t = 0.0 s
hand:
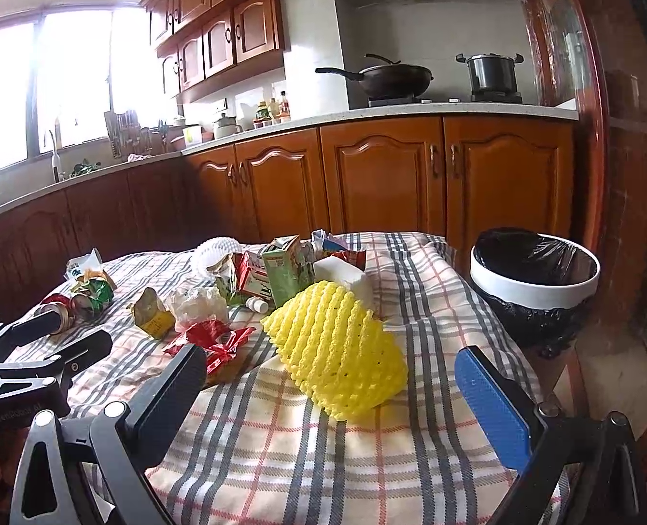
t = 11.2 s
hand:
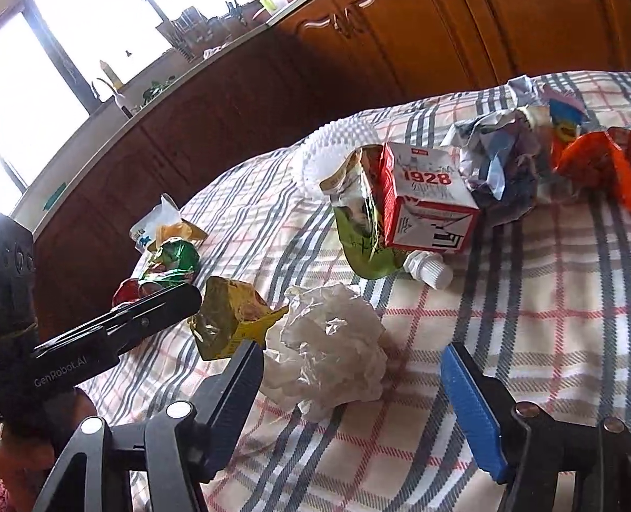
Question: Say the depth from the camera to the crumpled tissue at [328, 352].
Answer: 5.5in.

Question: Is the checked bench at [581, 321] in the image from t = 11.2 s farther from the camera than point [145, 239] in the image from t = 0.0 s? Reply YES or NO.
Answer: NO.

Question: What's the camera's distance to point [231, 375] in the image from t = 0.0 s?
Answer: 9.8in.

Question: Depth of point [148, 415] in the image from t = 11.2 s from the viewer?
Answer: 9.9in.

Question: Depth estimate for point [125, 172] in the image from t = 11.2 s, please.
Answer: 43.8in.

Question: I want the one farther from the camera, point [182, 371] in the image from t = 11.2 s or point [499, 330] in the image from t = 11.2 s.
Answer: Point [182, 371] in the image from t = 11.2 s.

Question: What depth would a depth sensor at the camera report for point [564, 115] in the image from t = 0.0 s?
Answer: 22.8in.

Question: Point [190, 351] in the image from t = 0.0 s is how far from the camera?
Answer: 3.8in.

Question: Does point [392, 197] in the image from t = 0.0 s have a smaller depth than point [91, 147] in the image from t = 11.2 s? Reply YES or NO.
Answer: YES.

